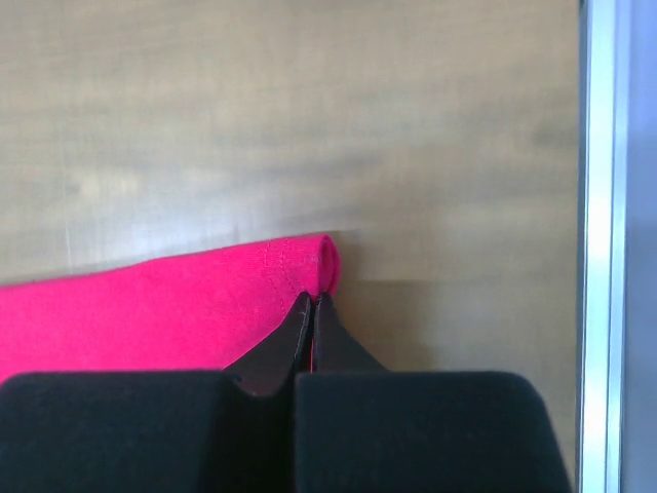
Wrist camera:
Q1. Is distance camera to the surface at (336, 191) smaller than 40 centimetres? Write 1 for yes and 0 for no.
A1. 1

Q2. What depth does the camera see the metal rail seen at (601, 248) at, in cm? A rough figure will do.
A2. Looks like 15 centimetres.

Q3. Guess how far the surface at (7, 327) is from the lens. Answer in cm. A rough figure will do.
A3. Maybe 19 centimetres.

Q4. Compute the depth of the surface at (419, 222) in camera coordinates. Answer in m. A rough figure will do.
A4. Around 0.16 metres.

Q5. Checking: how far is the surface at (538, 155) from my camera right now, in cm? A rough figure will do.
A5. It's roughly 15 centimetres from the lens.

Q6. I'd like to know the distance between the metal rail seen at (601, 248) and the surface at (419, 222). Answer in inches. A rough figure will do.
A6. I get 3 inches.

